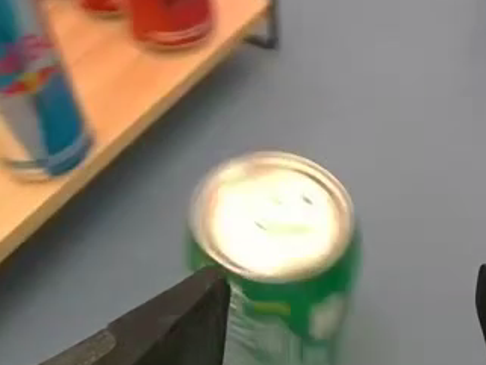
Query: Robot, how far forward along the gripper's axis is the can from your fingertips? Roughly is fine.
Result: 2in
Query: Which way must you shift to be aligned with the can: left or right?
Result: left
